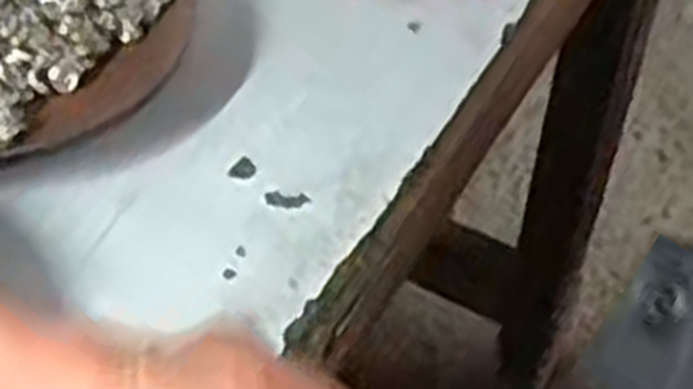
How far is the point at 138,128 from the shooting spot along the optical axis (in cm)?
32.8

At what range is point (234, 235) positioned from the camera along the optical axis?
310 millimetres

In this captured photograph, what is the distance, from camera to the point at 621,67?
662 mm

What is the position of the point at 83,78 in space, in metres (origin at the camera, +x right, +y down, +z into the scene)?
(-0.073, -0.032, 0.333)

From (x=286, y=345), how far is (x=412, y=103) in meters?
0.088

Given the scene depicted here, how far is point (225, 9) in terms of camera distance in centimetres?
36.6

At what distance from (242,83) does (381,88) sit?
0.040 meters

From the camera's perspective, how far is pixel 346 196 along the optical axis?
1.049 ft

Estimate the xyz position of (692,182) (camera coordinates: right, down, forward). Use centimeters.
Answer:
(35.3, -1.2, 124.6)

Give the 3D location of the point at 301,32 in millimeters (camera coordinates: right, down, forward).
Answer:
(-14, -49, 364)

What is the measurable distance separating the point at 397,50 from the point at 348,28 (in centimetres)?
1.8

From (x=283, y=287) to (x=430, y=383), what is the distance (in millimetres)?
540

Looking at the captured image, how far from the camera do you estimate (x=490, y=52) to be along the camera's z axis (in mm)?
359

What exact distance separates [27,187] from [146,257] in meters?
0.038

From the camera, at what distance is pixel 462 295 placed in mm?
822

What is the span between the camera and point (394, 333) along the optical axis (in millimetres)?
816

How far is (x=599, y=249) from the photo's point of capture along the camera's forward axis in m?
1.175

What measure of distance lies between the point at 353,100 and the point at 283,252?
5.9cm
